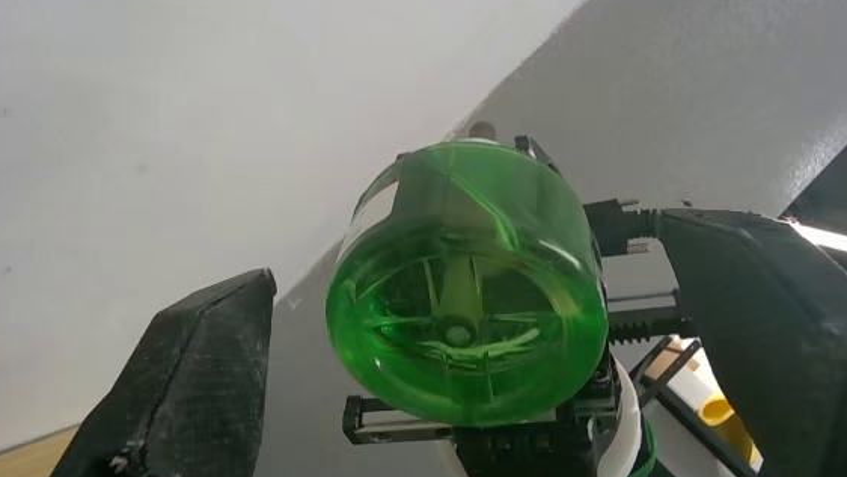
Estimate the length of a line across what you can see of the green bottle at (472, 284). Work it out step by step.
True span: about 4.4 cm
Opposite edges: (344, 245), (606, 326)
Apparent span = sqrt((606 - 344)^2 + (326 - 245)^2) = 274 px
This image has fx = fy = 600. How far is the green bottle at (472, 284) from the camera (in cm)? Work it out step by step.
Depth = focal length * true span / apparent span = 600 * 4.4 / 274 = 9.6 cm
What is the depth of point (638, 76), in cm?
67.6
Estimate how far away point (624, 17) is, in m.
0.652
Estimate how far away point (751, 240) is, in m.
0.080
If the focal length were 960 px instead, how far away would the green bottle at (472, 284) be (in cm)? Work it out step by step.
Depth = focal length * true span / apparent span = 960 * 4.4 / 274 = 15.4 cm
